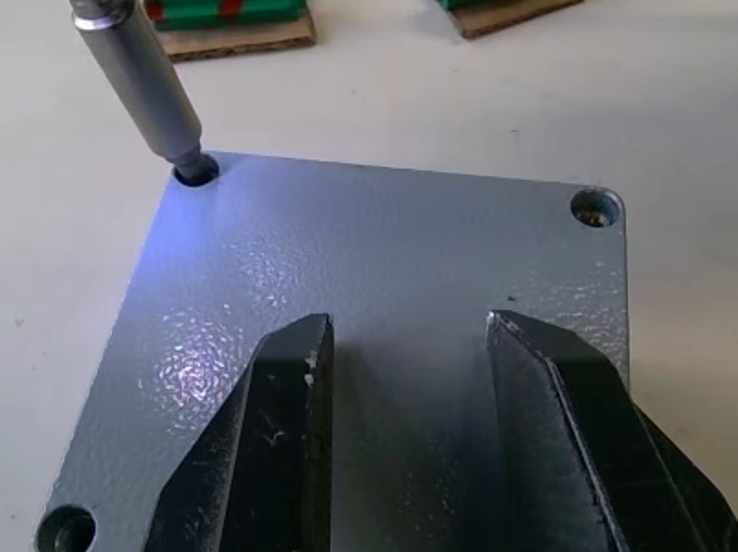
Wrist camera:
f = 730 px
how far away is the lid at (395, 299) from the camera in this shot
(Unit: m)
0.109 meters

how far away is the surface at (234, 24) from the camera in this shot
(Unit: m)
0.223 meters

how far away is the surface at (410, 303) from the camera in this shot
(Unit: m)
0.109 meters

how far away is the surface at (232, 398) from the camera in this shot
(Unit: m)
0.077 meters

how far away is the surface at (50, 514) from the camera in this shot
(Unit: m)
0.092 meters

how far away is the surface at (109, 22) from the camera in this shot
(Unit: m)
0.089 meters

